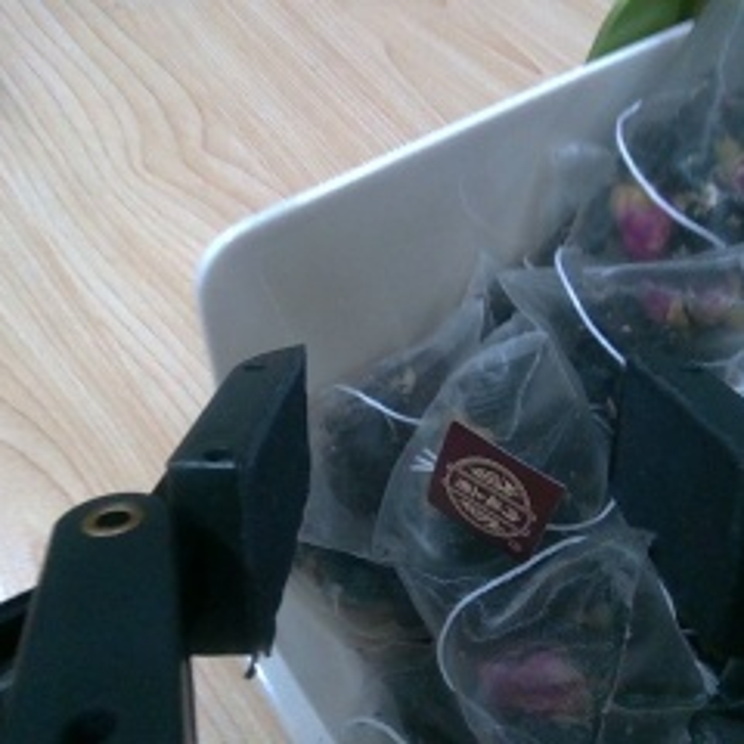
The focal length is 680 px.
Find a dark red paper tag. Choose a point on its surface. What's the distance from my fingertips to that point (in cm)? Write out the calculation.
Where the fingertips would meet: pixel (449, 410), depth ≈ 11.2 cm
Dark red paper tag: pixel (491, 491), depth ≈ 10.6 cm
Forward = object depth − fingertip depth = 10.6 − 11.2 = -0.6 cm
Right of the fingertips ≈ 0.6 cm
Down from the fingertips ≈ 1.2 cm
Straight-line distance = √(forward² + right² + down²) = √((-0.6)² + 0.6² + 1.2²) = 1.5 cm
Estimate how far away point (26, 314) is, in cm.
22.6
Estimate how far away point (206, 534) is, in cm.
7.0
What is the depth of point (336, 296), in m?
0.122
